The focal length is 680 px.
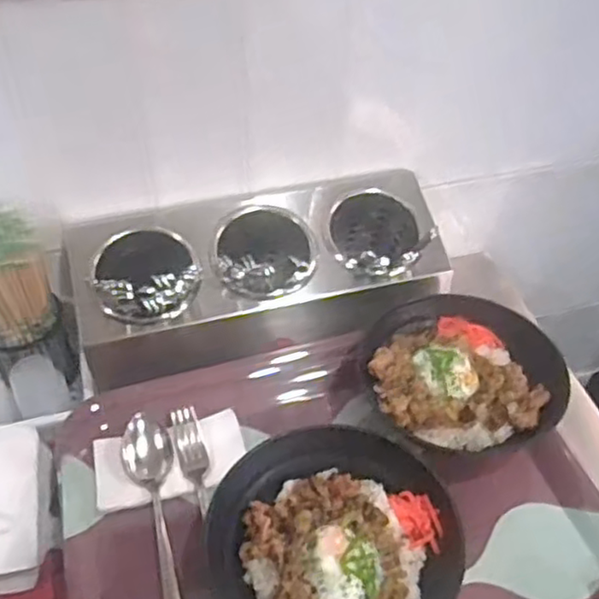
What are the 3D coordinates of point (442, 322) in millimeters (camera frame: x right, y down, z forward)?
(139, 22, 661)

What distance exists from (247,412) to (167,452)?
0.540ft

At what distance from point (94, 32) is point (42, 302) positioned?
0.263m

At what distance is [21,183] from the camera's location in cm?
67.9

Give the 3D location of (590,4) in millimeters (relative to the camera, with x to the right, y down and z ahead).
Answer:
(325, -330, 749)

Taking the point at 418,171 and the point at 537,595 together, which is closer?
the point at 537,595

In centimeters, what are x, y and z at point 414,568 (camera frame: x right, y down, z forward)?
(8.4, 19.6, 50.1)

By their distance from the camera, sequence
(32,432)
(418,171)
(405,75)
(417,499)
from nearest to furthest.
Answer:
(417,499) < (32,432) < (405,75) < (418,171)

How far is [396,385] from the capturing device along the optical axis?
0.607 metres

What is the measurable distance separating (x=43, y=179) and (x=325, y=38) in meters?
0.312

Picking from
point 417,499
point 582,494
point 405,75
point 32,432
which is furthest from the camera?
point 405,75

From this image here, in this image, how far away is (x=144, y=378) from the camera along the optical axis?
707 millimetres

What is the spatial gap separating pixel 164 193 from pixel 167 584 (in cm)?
38.8

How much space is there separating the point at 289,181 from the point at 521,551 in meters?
0.438

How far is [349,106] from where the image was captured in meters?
0.717

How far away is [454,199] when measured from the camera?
87.4 cm

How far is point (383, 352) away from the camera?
2.066 feet

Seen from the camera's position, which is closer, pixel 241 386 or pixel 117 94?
pixel 117 94

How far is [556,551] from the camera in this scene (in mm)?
559

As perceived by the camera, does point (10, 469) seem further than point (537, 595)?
Yes

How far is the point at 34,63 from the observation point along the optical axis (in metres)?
0.598

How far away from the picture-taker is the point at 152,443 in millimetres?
604

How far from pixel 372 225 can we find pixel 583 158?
319mm
